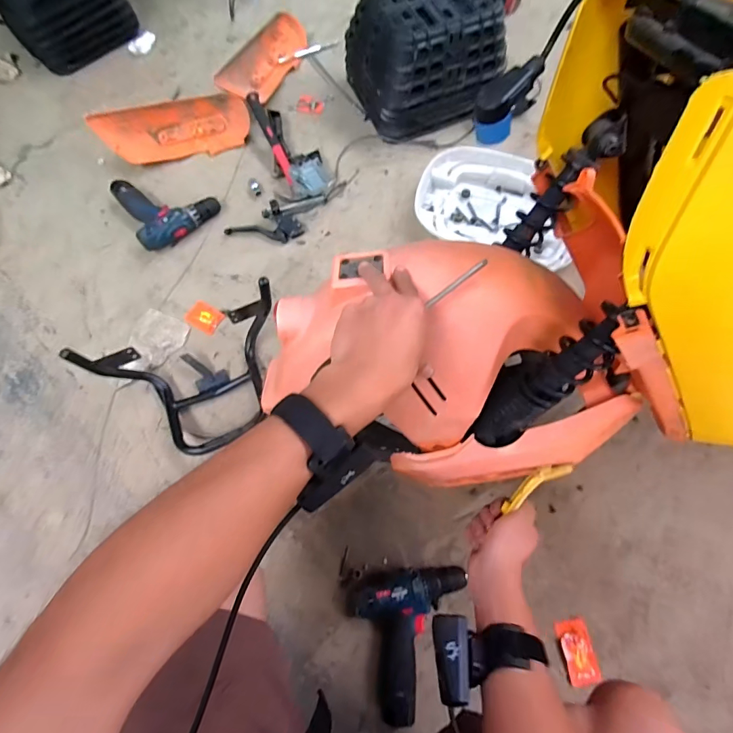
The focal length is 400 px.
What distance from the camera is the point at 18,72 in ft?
3.330

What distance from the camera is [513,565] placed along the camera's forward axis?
1.404 feet

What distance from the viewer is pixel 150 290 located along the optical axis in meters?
0.844

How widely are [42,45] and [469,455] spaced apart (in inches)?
52.68

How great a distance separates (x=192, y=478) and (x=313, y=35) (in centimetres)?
134.6

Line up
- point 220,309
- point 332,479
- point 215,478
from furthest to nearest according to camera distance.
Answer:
point 220,309 > point 332,479 > point 215,478

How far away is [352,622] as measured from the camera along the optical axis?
2.152 feet

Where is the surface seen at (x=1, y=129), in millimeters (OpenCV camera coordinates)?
(-861, -560, 954)

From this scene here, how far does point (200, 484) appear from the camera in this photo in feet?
0.804

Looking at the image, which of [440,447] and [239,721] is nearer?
[239,721]

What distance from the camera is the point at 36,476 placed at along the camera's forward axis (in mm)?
715

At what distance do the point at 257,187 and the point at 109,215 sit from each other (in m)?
0.336

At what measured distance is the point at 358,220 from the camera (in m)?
0.911

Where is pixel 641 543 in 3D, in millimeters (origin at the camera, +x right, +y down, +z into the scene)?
(480, 309, 705)

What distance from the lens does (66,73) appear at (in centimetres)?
103.5

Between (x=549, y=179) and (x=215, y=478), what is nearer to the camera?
(x=215, y=478)

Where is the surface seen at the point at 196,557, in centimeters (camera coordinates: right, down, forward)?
(-9.5, 10.7, 22.6)

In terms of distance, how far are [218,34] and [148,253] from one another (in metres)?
0.670

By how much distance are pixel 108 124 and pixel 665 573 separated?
4.710 feet

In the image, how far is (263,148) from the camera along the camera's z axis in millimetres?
955

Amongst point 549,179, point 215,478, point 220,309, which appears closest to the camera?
point 215,478

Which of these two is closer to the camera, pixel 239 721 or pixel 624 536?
pixel 239 721

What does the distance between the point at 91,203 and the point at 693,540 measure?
1.380 meters
